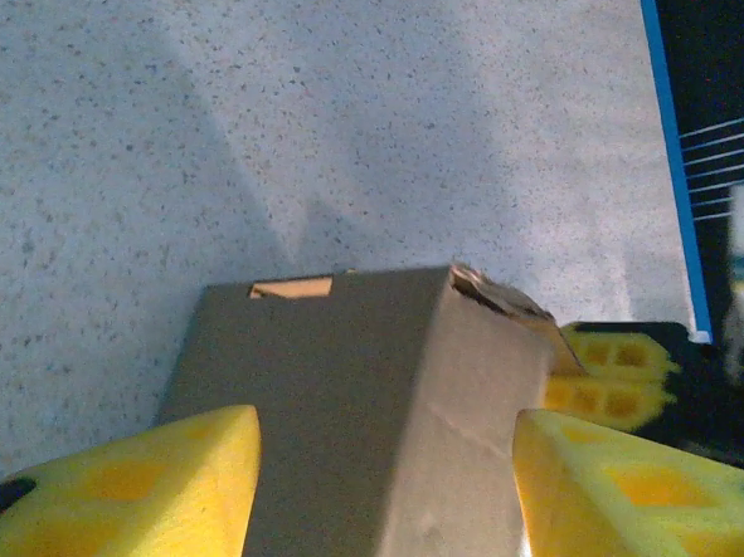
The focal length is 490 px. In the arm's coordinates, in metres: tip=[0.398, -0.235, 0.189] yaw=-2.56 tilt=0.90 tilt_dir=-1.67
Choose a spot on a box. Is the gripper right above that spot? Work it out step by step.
Box: at (388, 381)
Spot straight below the gripper: (156, 379)
Gap right in the picture ≈ 0.020 m
Gap up in the picture ≈ 0.007 m
Picture right, in the arm's axes = (cos(yaw), sin(yaw)) = (cos(-2.56), sin(-2.56)) = (-0.836, -0.549)
Picture up, in the arm's axes = (-sin(yaw), cos(yaw)) = (0.549, -0.836)
Move = gap right * picture right + gap up * picture up = 0.020 * (-0.836, -0.549) + 0.007 * (0.549, -0.836) = (-0.013, -0.017) m
Target = tip + move = (0.398, -0.235) + (-0.013, -0.017) = (0.385, -0.252) m
Length of the move = sqrt((-0.013)^2 + (-0.017)^2) = 0.021 m
Lined up (within 0.02 m)? 0.021 >= 0.02, so no
